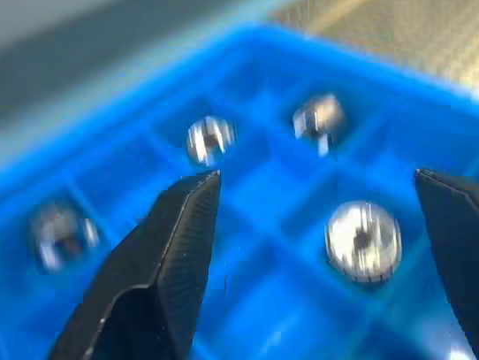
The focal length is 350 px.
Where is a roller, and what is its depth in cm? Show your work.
Location: (361, 241)
Endpoints: (324, 242), (400, 242)
Span in pixels = 400 - 324 = 76 px
Physical span ≈ 3.4 cm
Depth = focal length * physical span / span in pixels = 350 * 3.4 / 76 = 15.7 cm
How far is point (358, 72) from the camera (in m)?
0.206
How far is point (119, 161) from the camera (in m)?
0.207
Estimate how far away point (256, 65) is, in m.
0.251
